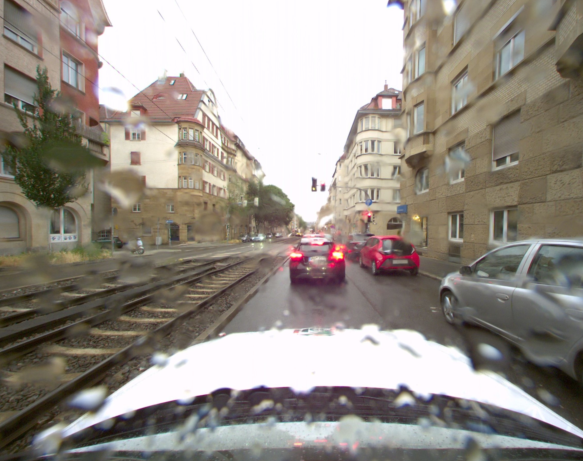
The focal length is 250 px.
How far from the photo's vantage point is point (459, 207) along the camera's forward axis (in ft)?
36.2

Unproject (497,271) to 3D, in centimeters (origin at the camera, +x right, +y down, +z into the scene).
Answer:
(284, 56, 323)

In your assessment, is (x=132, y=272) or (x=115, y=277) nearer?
(x=115, y=277)

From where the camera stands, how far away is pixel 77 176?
13069 mm

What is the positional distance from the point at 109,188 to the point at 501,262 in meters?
48.4

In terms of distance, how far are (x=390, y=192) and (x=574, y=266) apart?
110 feet

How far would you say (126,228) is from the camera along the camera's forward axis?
36.5 meters

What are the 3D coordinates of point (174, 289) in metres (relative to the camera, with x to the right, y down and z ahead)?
(-3.27, 1.64, 7.37)

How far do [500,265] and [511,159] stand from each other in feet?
26.2

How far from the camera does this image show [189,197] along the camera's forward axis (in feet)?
116

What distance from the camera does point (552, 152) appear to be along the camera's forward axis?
6.56 meters

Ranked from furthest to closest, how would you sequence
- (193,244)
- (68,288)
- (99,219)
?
(99,219) → (193,244) → (68,288)

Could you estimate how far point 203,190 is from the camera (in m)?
38.5

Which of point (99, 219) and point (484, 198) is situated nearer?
point (484, 198)

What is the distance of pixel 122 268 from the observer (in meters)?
11.8

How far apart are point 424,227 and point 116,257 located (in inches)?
814

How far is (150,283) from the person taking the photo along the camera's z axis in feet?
27.9

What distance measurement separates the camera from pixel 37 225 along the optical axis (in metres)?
16.1

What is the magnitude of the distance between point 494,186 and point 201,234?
35604 millimetres

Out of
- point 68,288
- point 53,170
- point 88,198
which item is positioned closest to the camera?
point 68,288

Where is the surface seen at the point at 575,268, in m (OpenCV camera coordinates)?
(2.65, 0.35, 2.13)

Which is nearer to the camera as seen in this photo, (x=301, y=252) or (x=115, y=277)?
(x=301, y=252)

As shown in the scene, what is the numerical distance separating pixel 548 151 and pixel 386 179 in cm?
2758
